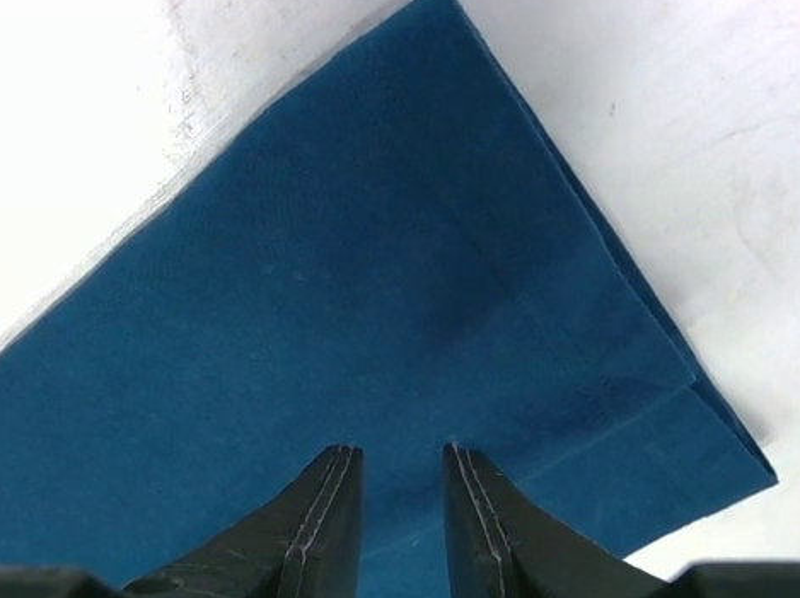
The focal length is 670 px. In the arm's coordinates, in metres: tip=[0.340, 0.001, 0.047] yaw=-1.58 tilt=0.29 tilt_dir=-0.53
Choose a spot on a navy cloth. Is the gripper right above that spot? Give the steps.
Navy cloth: at (391, 276)
Spot straight below the gripper: (370, 351)
Offset right in the image ≈ 0.006 m
Offset up in the image ≈ 0.022 m
Image right, in the arm's axes = (cos(yaw), sin(yaw)) = (cos(-1.58), sin(-1.58)) = (-0.009, -1.000)
Image up, in the arm's axes = (-sin(yaw), cos(yaw)) = (1.000, -0.009)
Move = offset right × image right + offset up × image up = 0.006 × (-0.009, -1.000) + 0.022 × (1.000, -0.009) = (0.022, -0.006) m
Target = tip + move = (0.340, 0.001) + (0.022, -0.006) = (0.362, -0.005) m
Length of the move = √(0.022² + (-0.006)²) = 0.023 m
Lined up (within 0.02 m)? 0.023 ≥ 0.02, so no
